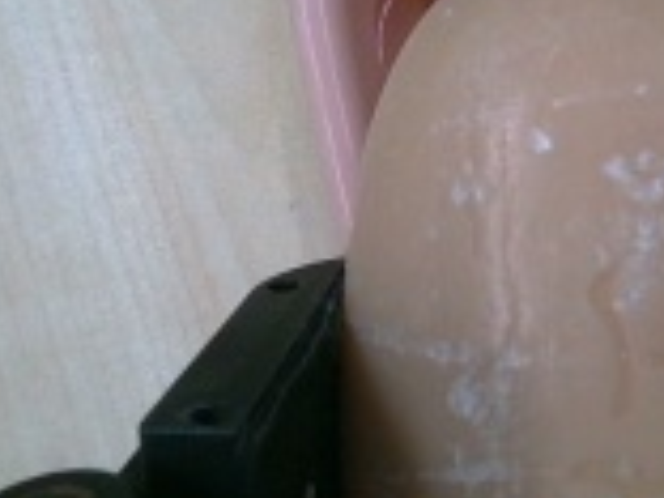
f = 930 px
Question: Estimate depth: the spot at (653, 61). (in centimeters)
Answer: Close to 7.0 cm.

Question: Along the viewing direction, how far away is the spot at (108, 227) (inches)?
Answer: Approximately 6.7 in.

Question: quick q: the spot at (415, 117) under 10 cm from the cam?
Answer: yes

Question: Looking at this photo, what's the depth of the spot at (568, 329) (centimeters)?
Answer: About 7.0 cm.

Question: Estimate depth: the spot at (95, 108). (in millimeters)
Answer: The depth is 169 mm.

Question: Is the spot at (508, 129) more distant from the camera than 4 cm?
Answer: yes

